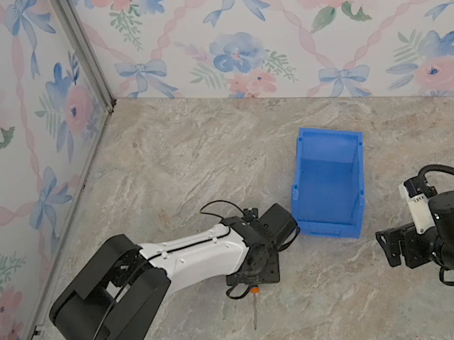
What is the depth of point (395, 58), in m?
1.152
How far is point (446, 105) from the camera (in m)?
1.221
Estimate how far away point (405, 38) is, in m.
1.102
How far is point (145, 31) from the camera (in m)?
1.084
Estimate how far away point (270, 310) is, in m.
0.860
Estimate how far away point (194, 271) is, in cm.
54.3
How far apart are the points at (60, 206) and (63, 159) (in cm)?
11.8
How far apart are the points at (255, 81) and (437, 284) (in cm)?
70.0
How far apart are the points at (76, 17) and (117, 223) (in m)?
0.512
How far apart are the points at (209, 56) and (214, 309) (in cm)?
64.3
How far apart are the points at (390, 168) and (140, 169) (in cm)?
64.1
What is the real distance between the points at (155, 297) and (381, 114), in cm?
88.2
